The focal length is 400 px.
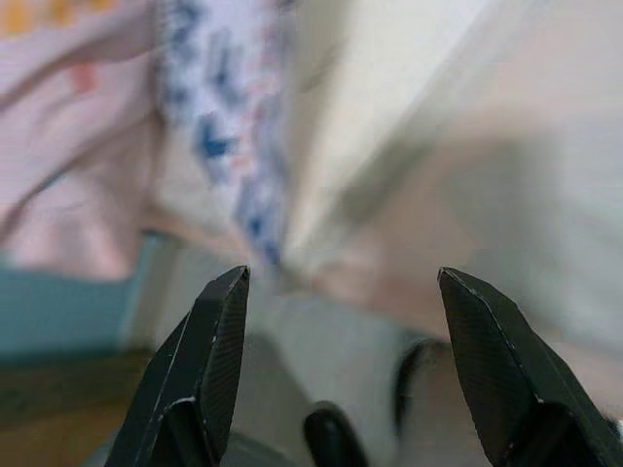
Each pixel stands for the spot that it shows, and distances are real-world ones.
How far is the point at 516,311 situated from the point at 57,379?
39.26 inches

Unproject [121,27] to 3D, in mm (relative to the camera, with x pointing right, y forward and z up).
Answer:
(-111, 228, 118)

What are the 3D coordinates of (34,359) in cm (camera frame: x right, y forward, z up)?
(-59.0, 83.3, -27.7)

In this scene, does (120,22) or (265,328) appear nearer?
(120,22)

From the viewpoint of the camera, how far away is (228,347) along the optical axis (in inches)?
3.39

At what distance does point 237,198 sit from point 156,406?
0.408ft

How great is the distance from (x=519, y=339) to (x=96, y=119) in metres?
0.230

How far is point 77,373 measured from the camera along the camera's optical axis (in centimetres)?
84.6

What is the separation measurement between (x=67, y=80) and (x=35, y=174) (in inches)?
2.12

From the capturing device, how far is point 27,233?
0.197 metres

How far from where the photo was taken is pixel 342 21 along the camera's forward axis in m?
0.165

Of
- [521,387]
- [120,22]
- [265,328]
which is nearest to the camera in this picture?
[521,387]

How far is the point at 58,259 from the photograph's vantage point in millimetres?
206

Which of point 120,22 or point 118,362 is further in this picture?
point 118,362

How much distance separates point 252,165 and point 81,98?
11.2 cm

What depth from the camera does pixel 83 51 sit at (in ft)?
0.698

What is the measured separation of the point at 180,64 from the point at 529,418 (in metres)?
0.249

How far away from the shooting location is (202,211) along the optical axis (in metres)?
0.209

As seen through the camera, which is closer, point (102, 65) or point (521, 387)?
point (521, 387)

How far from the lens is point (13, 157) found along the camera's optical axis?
19.3 centimetres

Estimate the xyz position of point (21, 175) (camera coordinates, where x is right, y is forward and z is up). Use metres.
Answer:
(-0.144, 0.194, 0.027)

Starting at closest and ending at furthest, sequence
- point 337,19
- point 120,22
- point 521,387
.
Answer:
point 521,387 → point 337,19 → point 120,22

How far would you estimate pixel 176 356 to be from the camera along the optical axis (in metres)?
0.075
